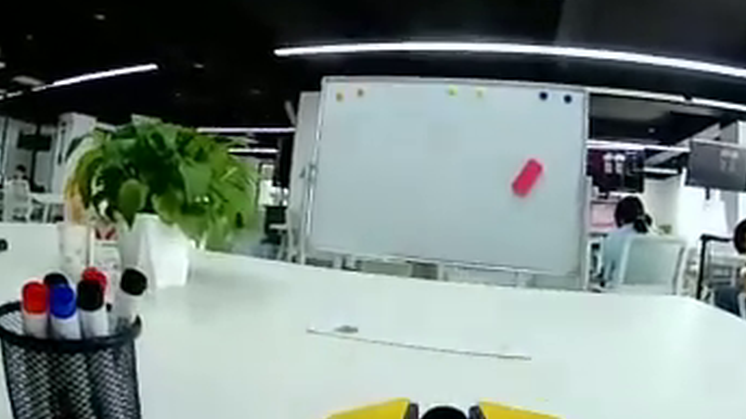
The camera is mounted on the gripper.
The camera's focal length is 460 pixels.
Can the hand, opened 25cm, get around the whiteboard @ column 419, row 157? Format: JSON Answer: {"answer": false}
Which has the larger distance to the camera, the whiteboard @ column 419, row 157 or the marker @ column 135, row 285? Format: JSON Answer: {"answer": "whiteboard"}
Figure out the length of the whiteboard @ column 419, row 157. (Unit: centimetres) A rough figure will do. Format: JSON Answer: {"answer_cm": 88}
